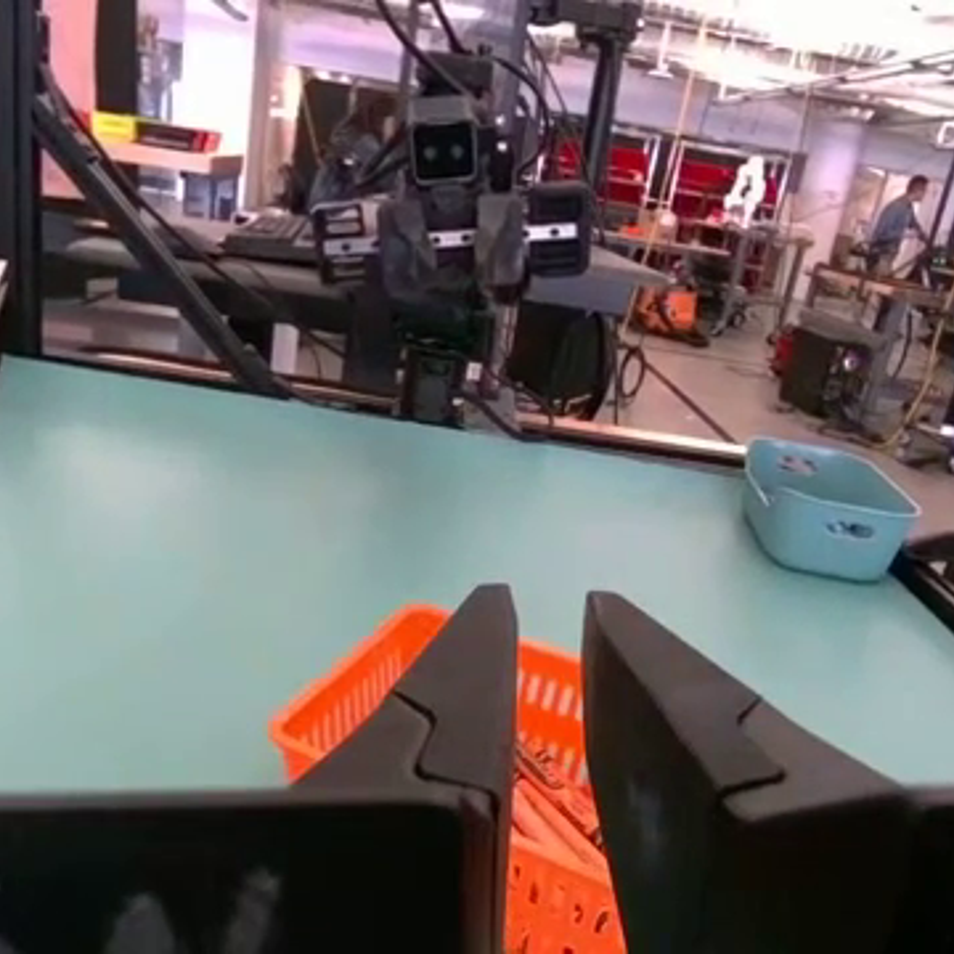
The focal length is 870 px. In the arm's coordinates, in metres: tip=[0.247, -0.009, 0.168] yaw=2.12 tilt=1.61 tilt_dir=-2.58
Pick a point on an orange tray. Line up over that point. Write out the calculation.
Orange tray: pixel (560, 910)
Spot straight below the gripper: below the picture
Offset right in the picture ≈ 0.040 m
Offset up in the picture ≈ 0.104 m
Picture right, in the arm's axes = (cos(yaw), sin(yaw)) = (cos(2.12), sin(2.12)) = (-0.522, 0.853)
Picture up, in the arm's axes = (-sin(yaw), cos(yaw)) = (-0.853, -0.522)
Move = offset right × picture right + offset up × picture up = 0.040 × (-0.522, 0.853) + 0.104 × (-0.853, -0.522) = (-0.110, -0.020) m
New position = tip + move = (0.247, -0.009) + (-0.110, -0.020) = (0.137, -0.029) m
Distance to move = √((-0.110)² + (-0.020)²) = 0.112 m
Lined up already (within 0.02 m)? 0.112 ≥ 0.02, so no
